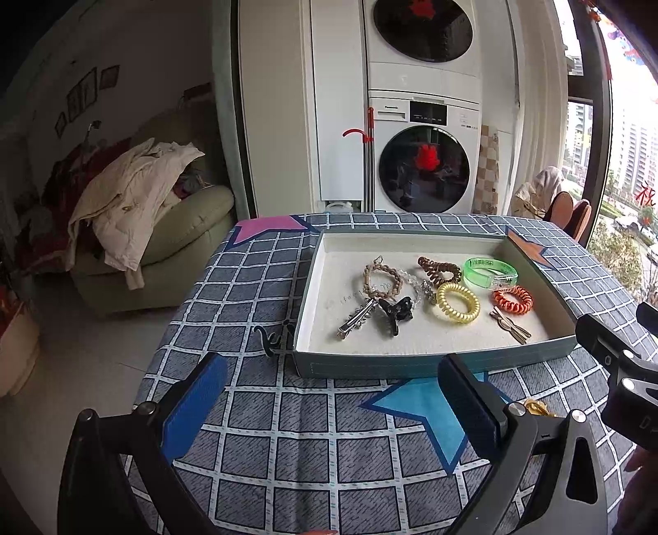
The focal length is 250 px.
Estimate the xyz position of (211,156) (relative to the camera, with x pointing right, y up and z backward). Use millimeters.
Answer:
(-587, 613, -1034)

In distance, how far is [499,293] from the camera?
0.250 meters

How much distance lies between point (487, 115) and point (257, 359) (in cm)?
163.6

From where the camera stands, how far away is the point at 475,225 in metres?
0.434

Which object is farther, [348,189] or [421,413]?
[348,189]

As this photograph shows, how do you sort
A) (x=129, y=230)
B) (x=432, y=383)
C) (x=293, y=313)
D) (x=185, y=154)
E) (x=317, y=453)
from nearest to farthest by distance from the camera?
(x=317, y=453), (x=432, y=383), (x=293, y=313), (x=129, y=230), (x=185, y=154)

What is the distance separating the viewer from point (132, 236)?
0.690m

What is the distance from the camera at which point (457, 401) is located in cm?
8.3

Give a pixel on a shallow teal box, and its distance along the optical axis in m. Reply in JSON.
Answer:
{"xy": [370, 364], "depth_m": 0.179}

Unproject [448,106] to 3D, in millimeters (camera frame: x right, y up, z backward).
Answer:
(578, 864, -940)

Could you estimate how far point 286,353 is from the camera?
221mm

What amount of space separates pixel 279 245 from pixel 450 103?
1192 millimetres

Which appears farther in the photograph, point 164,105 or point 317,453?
point 164,105

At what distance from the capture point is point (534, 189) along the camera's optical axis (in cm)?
81.5

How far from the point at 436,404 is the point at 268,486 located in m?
0.139

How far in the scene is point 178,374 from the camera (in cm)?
20.2

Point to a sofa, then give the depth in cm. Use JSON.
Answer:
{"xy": [165, 231], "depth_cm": 76.6}

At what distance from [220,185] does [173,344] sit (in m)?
1.026

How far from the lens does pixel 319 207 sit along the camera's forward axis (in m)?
1.346
